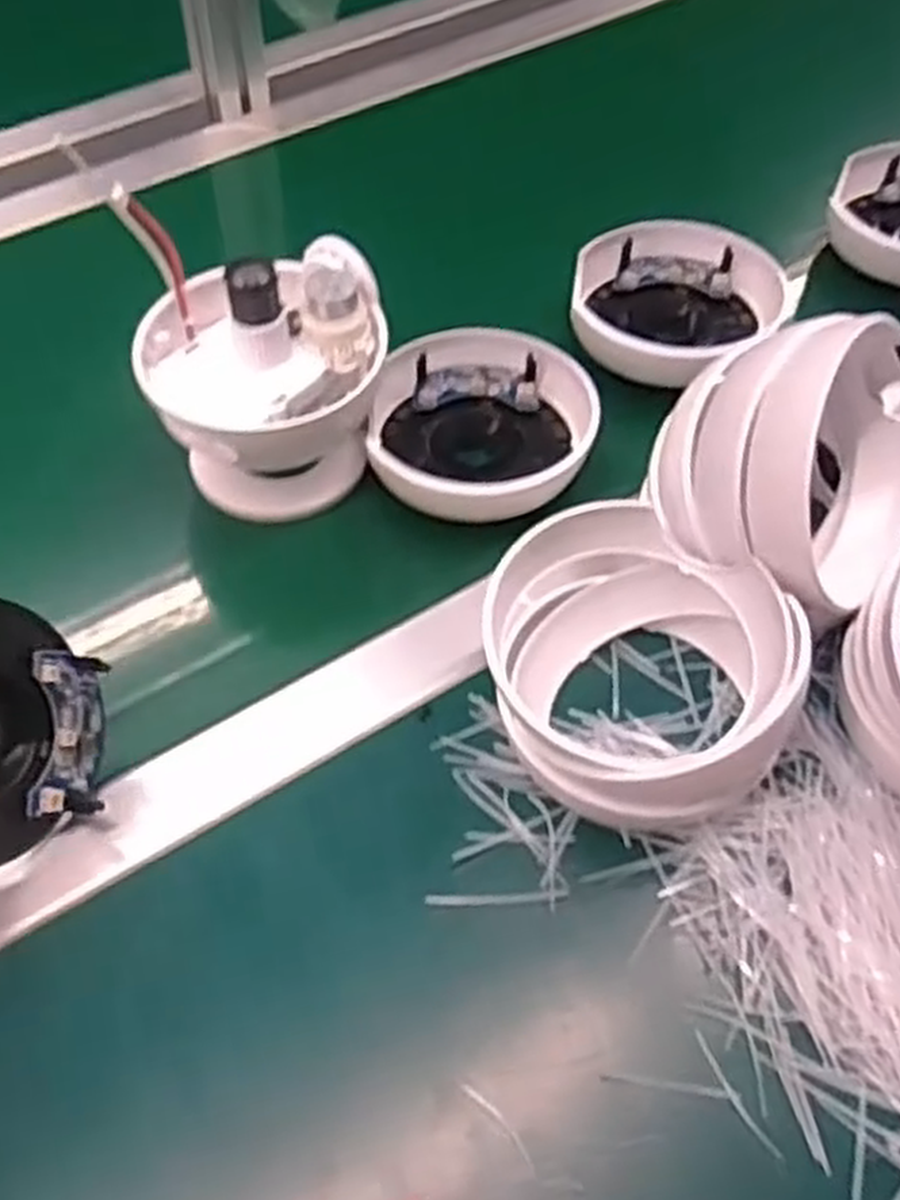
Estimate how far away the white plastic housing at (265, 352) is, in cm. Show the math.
Edge pixels: (117, 184), (335, 504)
Real size ≈ 19.1 cm
Size in the image = √((335 − 117)² + (504 − 184)²) = 387 px
Focal length ≈ 1040 px
Depth = focal length × real size / size in the image = 1040 × 19.1 / 387 = 51.3 cm
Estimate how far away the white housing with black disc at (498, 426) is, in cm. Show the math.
Edge pixels: (368, 426), (601, 426)
Real size ≈ 11.8 cm
Size in the image = 601 − 368 = 233 px
Depth = focal length × real size / size in the image = 1040 × 11.8 / 233 = 52.7 cm
